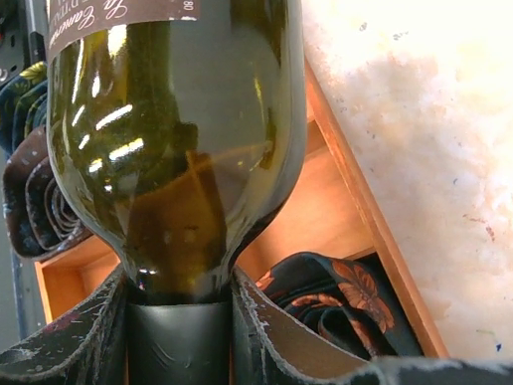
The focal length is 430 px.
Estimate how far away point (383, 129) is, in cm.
27.8
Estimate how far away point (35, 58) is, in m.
0.474
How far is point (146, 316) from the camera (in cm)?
9.6
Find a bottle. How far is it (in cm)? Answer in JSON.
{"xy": [177, 77], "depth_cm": 9.4}
